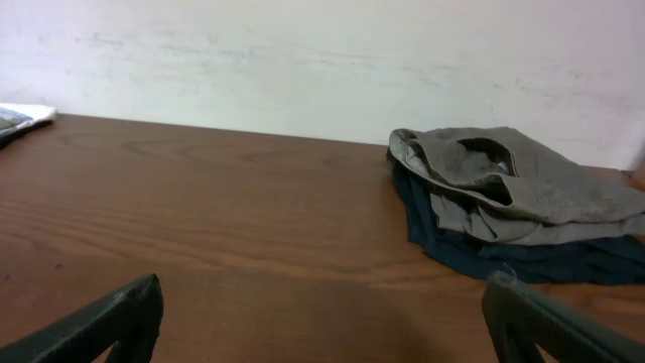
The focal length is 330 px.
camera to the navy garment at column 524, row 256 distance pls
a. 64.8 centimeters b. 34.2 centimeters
b
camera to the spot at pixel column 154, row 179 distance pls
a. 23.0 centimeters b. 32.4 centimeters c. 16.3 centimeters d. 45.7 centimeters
d
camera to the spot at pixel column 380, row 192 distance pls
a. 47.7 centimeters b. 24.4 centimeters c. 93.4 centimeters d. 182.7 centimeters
a
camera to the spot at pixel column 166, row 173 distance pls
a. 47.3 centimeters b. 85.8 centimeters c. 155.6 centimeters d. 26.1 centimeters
a
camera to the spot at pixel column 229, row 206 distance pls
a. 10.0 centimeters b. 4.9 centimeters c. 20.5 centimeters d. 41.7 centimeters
d
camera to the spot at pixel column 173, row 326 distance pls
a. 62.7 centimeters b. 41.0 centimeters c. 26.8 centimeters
c
